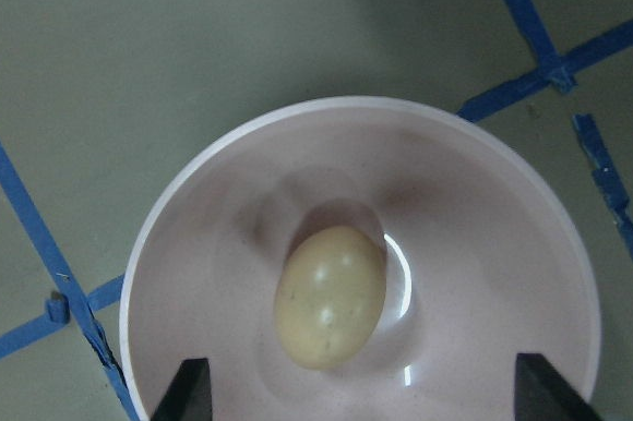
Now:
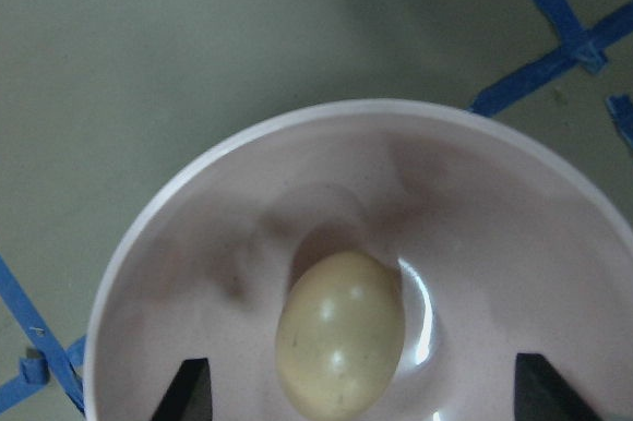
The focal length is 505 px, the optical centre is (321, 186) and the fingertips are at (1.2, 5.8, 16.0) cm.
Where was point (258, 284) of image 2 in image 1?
[264, 247]
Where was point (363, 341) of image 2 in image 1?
[350, 299]
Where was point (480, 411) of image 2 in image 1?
[444, 372]
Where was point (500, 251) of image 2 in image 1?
[470, 235]
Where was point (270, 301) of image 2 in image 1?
[272, 264]
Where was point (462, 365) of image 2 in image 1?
[431, 333]
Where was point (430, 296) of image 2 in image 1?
[409, 270]
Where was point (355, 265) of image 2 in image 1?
[347, 237]
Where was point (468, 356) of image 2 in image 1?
[437, 325]
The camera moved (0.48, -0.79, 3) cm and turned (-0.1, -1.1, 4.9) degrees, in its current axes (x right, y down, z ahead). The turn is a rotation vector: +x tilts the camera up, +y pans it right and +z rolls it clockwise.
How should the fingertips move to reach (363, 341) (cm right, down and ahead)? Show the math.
Same point in image 1: (350, 299)
Lens distortion: small
With the camera's turn undone = (350, 299) rotated by (0.1, 1.1, -4.9) degrees = (369, 295)
Parallax in y = 295 - 341 = -46 px
Pixels from centre = 295 - 186 = 109 px
Depth = (focal length · move down - pixels from centre · move ahead) / parallax = (505 · (-0.79) - 109 · 3) / (-46) = (-398.95 - 327) / (-46) = -725.95 / (-46) = 15.8 cm
Right of the camera = (x - centre x) · depth / focal length = (363 - 321) · 15.8 / 505 = 1.3 cm
Down from the camera = (y - centre y) · depth / focal length = (341 - 186) · 15.8 / 505 = 4.8 cm
Offset = (right, down, depth) - fingertips = (1.3, 4.8, 15.8) - (1.2, 5.8, 16.0) = (0.1, -1.0, -0.2) cm
Between the fingers? maybe
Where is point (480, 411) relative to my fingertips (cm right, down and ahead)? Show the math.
Same point in image 1: (444, 372)
Lens distortion: small
With the camera's turn undone = (444, 372) rotated by (0.1, 1.1, -4.9) degrees = (470, 360)
Parallax in y = 360 - 411 = -51 px
Pixels from centre = 360 - 186 = 174 px
Depth = (focal length · move down - pixels from centre · move ahead) / parallax = (505 · (-0.79) - 174 · 3) / (-51) = (-398.95 - 522) / (-51) = -920.95 / (-51) = 18.1 cm
Right of the camera = (x - centre x) · depth / focal length = (480 - 321) · 18.1 / 505 = 5.7 cm
Down from the camera = (y - centre y) · depth / focal length = (411 - 186) · 18.1 / 505 = 8.1 cm
Offset = (right, down, depth) - fingertips = (5.7, 8.1, 18.1) - (1.2, 5.8, 16.0) = (4.5, 2.3, 2.1) cm
Between the fingers? no
